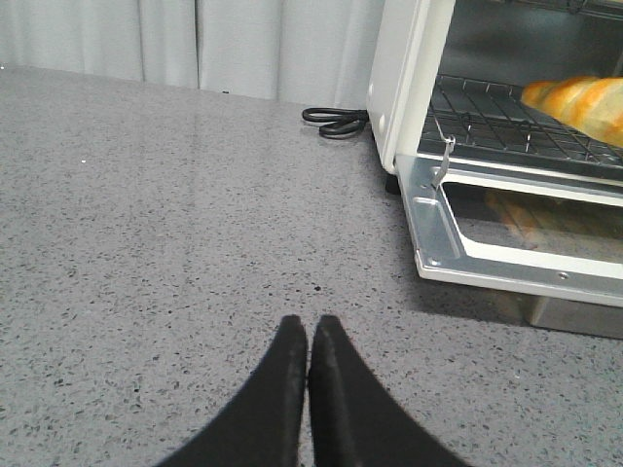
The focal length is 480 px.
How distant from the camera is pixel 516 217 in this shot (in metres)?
0.411

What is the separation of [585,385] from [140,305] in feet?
0.775

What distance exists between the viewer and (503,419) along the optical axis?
0.727ft

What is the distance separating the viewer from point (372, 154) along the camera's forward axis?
20.14 inches

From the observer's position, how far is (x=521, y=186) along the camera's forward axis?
376mm

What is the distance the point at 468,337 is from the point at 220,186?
228 mm

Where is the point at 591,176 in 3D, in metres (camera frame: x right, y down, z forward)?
(0.234, -0.030, 0.405)

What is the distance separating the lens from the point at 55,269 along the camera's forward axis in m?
0.277

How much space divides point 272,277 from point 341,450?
0.751ft

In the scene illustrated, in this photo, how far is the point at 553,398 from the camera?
0.236 metres

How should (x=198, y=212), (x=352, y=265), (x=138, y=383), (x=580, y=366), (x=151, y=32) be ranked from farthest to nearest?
(x=151, y=32), (x=198, y=212), (x=352, y=265), (x=580, y=366), (x=138, y=383)

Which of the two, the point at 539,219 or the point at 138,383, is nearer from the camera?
the point at 138,383

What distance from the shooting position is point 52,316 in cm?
24.4

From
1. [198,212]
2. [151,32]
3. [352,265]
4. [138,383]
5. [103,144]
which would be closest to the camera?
[138,383]

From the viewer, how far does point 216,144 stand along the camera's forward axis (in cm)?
48.1

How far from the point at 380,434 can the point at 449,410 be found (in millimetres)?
178

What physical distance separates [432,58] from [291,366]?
1.040 feet

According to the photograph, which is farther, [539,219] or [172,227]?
[539,219]

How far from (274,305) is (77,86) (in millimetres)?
465

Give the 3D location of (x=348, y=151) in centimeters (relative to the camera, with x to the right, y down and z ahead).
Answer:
(3.9, -6.5, 50.9)

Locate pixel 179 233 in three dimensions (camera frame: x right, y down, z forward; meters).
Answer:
(-0.091, 0.014, 0.327)

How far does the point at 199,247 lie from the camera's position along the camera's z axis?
0.314 meters

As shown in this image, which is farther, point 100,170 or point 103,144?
point 103,144
